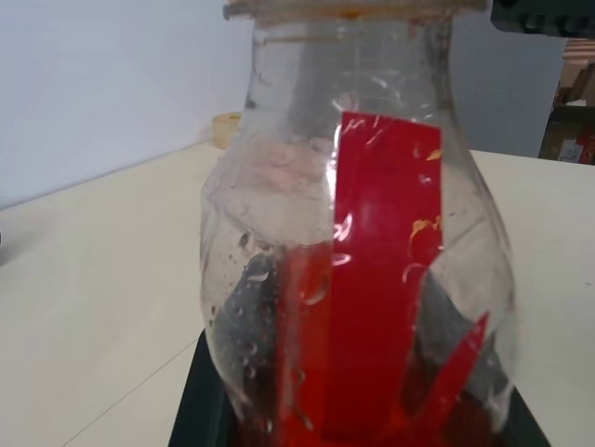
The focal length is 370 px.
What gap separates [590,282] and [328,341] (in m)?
0.321

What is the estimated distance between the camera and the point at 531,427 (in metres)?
0.065

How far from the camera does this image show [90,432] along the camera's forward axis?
0.200 metres

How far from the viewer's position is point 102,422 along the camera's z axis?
0.205 m

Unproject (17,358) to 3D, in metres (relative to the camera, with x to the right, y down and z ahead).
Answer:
(-0.193, 0.092, 0.250)

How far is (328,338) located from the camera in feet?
0.200

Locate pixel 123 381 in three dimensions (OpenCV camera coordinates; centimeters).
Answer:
(-10.9, 9.8, 22.9)

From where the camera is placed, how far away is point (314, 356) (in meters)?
0.060

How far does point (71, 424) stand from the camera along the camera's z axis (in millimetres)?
206

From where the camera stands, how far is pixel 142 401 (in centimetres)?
21.5

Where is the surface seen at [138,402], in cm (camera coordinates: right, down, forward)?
(-9.3, 10.5, 21.5)

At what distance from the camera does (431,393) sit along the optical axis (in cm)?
6.2

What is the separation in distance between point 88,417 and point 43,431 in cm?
2.3

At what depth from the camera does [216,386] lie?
64mm
